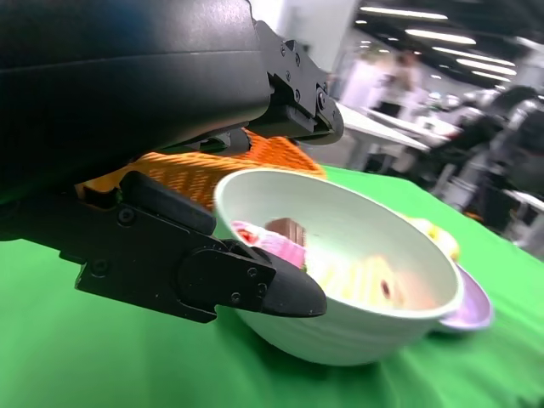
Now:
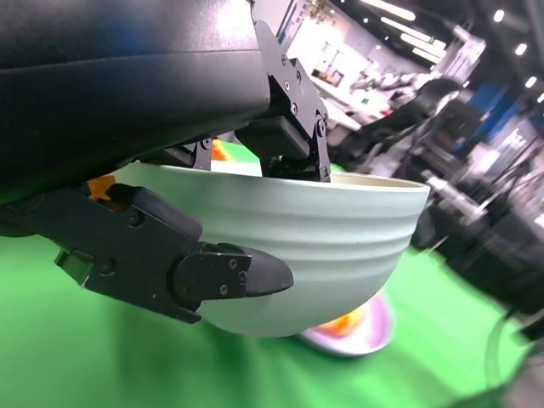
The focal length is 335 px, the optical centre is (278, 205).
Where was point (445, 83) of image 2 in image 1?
[518, 92]
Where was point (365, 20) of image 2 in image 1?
[417, 53]
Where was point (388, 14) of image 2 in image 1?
[442, 43]
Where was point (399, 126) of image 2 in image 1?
[469, 144]
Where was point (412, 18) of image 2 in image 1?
[470, 41]
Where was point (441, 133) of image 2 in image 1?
[521, 150]
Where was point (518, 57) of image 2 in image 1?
out of view
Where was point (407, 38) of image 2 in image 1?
[464, 61]
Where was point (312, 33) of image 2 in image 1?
[365, 74]
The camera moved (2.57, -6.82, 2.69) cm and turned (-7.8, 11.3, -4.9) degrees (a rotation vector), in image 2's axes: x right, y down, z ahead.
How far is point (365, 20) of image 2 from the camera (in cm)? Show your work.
Match in image 1: (417, 53)
Lens distortion: small
Corrected for the turn = (417, 53) rotated by (7.8, -11.3, 4.9) degrees = (365, 16)
Shift in y = 16 - 20 = -4 px, too small to triangulate
Depth ≈ 486.2 cm
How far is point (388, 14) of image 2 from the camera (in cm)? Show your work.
Match in image 1: (442, 43)
Lens distortion: small
Corrected for the turn = (442, 43) rotated by (7.8, -11.3, 4.9) degrees = (390, 11)
Shift in y = 11 - 14 = -3 px, too small to triangulate
Depth ≈ 477.1 cm
